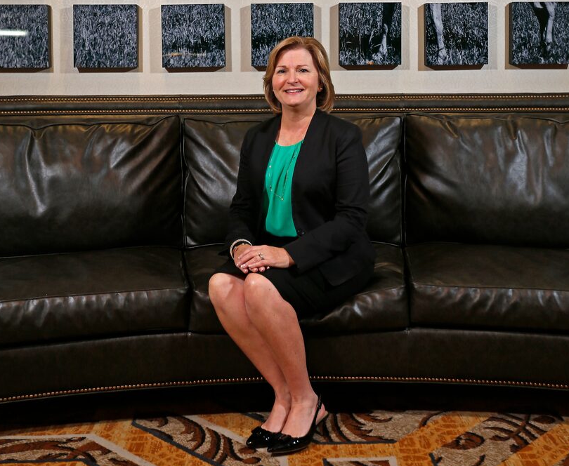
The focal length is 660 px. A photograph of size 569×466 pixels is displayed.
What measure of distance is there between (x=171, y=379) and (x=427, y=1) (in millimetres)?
2072

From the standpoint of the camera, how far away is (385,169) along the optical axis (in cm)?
257

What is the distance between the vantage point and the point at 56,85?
3044mm

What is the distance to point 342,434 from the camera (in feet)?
6.50

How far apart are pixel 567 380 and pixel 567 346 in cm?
11

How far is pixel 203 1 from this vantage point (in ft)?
9.94

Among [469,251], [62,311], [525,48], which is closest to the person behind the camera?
[62,311]

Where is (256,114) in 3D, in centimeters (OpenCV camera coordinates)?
(-12, -50, 278)

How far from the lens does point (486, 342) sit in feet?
6.66

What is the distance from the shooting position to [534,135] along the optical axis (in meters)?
2.54

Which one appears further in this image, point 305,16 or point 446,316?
point 305,16

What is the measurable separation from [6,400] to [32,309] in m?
0.30

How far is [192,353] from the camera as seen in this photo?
205cm

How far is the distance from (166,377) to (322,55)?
115 cm

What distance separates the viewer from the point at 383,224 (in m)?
2.56

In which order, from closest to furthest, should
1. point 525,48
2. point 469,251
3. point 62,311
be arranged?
point 62,311, point 469,251, point 525,48

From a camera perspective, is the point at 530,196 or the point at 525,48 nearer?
the point at 530,196

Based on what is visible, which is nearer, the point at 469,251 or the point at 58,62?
the point at 469,251

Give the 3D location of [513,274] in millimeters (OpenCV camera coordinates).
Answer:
(727, 131, 2090)

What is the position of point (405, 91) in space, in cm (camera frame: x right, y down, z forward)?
(57, -66, 307)

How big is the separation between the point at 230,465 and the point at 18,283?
860 millimetres

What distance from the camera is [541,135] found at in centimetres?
254

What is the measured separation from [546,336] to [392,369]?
48cm
